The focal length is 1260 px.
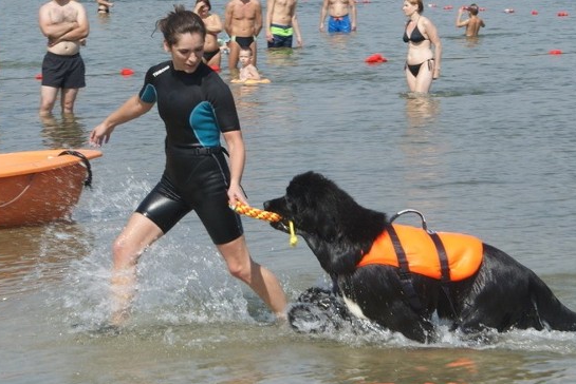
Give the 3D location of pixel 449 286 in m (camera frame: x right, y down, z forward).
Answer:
(0.82, 0.48, 6.38)

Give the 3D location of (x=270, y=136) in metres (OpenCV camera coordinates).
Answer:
(-0.20, -0.61, 13.83)

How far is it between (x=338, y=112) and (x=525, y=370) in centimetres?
947

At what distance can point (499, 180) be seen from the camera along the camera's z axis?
36.8 feet

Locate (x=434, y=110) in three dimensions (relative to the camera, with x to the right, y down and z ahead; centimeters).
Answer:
(182, -101, 1563)

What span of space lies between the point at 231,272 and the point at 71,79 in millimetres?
7688

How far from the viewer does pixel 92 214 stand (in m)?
10.3

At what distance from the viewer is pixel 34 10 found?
1395 inches

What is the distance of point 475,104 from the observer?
1607 cm

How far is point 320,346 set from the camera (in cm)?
678

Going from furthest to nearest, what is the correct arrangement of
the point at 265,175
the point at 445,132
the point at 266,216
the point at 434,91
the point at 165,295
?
the point at 434,91 > the point at 445,132 > the point at 265,175 > the point at 165,295 > the point at 266,216

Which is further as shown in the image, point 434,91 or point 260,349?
point 434,91

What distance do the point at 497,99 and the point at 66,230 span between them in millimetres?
8290

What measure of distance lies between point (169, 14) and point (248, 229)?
355 centimetres

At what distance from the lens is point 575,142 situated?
13.1 m

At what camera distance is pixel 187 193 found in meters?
6.52

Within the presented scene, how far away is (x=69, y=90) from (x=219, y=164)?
26.5 ft

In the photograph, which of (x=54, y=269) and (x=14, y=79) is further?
(x=14, y=79)

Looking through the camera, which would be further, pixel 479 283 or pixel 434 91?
pixel 434 91

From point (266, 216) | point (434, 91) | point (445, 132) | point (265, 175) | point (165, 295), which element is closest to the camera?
point (266, 216)

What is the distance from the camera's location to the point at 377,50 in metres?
23.2

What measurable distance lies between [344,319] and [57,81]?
7.97 meters

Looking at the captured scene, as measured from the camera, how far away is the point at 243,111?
15867 millimetres
